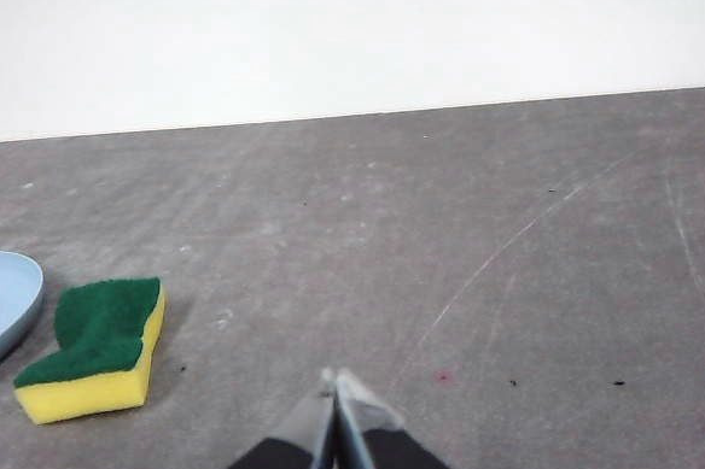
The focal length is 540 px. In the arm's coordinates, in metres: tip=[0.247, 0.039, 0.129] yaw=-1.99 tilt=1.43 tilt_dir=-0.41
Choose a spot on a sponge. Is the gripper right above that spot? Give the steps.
Sponge: at (95, 347)
Going straight down, the gripper lands: below the image
Error right in the image ≈ -0.144 m
Error up in the image ≈ 0.151 m
Image right, in the arm's axes = (cos(yaw), sin(yaw)) = (cos(-1.99), sin(-1.99)) = (-0.407, -0.913)
Image up, in the arm's axes = (-sin(yaw), cos(yaw)) = (0.913, -0.407)
Move = error right * image right + error up * image up = -0.144 * (-0.407, -0.913) + 0.151 * (0.913, -0.407) = (0.196, 0.070) m
Goal = tip + move = (0.247, 0.039) + (0.196, 0.070) = (0.443, 0.109) m
Length of the move = sqrt(0.196^2 + 0.070^2) = 0.208 m
Lined up (within 0.02 m)? 0.208 >= 0.02, so no
